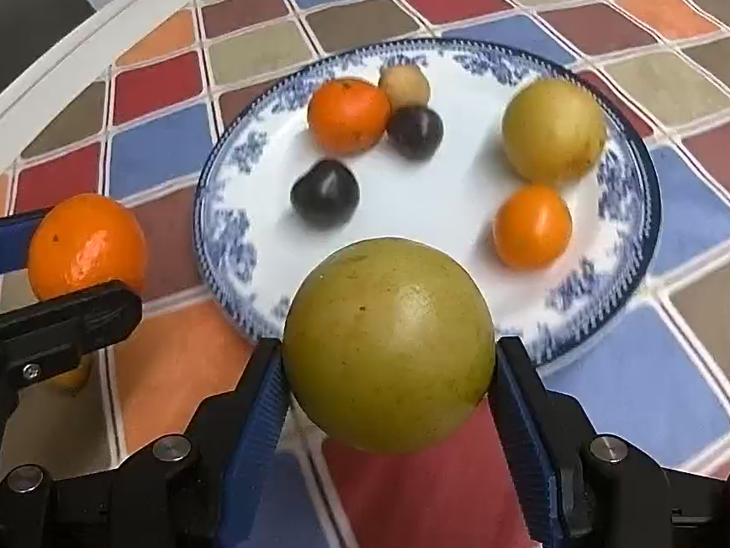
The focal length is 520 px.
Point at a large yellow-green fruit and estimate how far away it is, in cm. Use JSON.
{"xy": [388, 347], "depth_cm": 9.8}
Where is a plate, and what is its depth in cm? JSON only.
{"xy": [625, 269], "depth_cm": 19.1}
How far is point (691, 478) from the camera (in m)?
0.071
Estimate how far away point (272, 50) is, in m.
0.342
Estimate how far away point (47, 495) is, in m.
0.060
